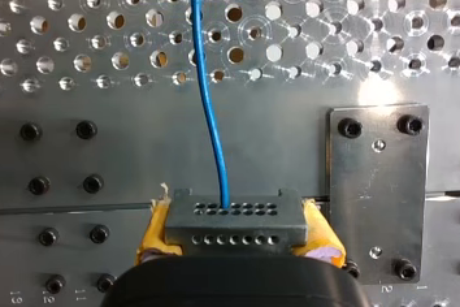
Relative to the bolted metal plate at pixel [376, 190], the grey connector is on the left in the image.
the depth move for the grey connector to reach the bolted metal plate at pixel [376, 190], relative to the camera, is farther
